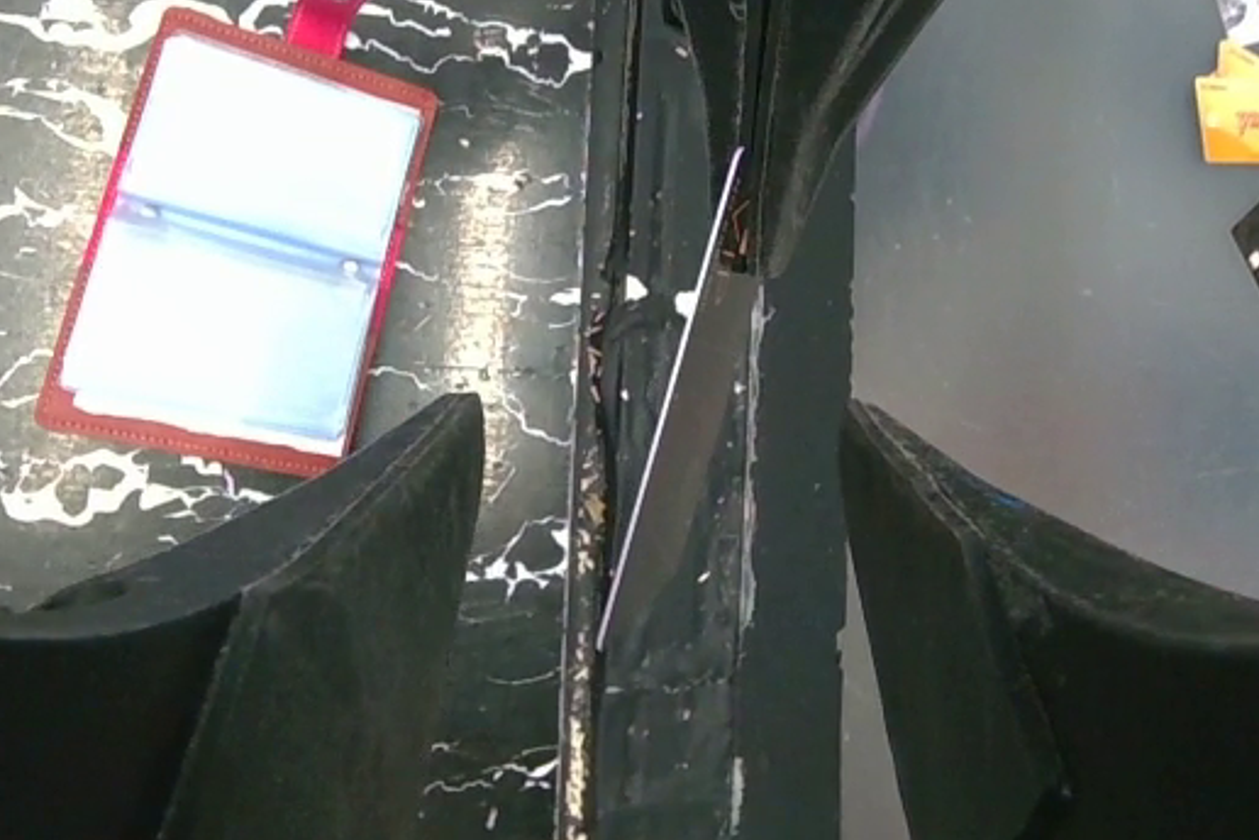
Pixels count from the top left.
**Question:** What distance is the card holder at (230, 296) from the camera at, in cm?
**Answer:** It's about 35.0 cm away.

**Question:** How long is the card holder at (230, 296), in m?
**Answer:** Probably 0.158 m.

